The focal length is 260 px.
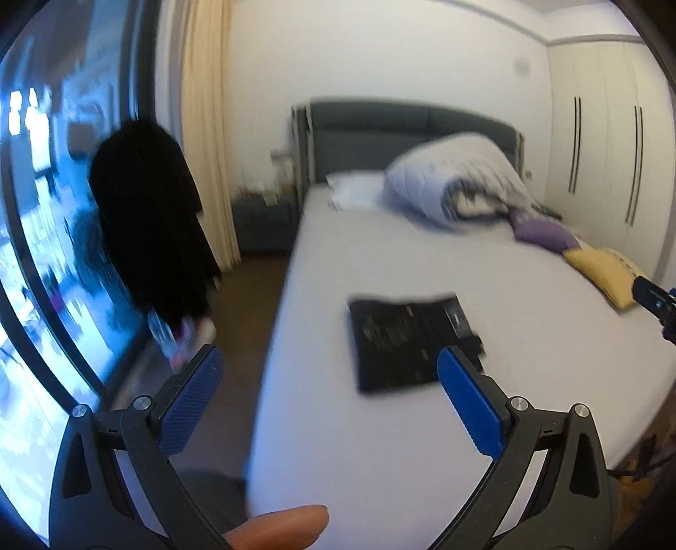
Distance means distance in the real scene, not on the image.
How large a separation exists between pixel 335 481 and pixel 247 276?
1590 millimetres

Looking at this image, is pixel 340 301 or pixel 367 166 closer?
pixel 340 301

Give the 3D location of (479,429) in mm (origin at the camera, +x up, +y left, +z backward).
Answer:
(-54, -51, -69)

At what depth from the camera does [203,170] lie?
4.389 feet

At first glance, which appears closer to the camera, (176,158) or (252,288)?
(176,158)

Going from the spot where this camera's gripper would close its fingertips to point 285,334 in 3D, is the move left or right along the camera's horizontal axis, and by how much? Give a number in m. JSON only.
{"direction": "left", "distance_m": 0.100}

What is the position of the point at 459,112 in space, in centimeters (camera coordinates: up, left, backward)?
(122.7, -97.4, -153.9)

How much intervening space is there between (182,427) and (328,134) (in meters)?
1.88

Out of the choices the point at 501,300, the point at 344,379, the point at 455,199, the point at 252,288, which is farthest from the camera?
the point at 252,288

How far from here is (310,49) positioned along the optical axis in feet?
4.55

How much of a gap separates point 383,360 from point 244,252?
5.198ft

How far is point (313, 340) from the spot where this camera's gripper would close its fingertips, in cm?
42.8

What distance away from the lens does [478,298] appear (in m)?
0.66

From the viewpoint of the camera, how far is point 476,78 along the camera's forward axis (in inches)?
55.99

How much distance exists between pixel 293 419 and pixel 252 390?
0.73 m

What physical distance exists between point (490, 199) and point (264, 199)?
1.40 meters

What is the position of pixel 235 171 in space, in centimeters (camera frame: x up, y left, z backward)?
(79.8, 74.7, -184.1)

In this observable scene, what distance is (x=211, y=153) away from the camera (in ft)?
4.53

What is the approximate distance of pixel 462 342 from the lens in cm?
47.9

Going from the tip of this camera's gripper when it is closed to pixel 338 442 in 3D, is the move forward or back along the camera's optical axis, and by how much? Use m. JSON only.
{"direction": "forward", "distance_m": 0.214}

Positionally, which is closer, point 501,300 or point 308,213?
point 501,300

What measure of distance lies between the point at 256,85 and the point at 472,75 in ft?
5.58

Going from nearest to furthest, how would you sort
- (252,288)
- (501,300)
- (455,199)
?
(501,300) → (455,199) → (252,288)

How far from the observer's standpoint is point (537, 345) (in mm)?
482

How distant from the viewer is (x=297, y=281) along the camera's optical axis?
0.74 meters

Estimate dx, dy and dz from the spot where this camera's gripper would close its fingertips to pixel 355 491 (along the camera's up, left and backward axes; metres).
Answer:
(-0.268, -0.033, -0.142)

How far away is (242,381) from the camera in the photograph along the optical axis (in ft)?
3.42
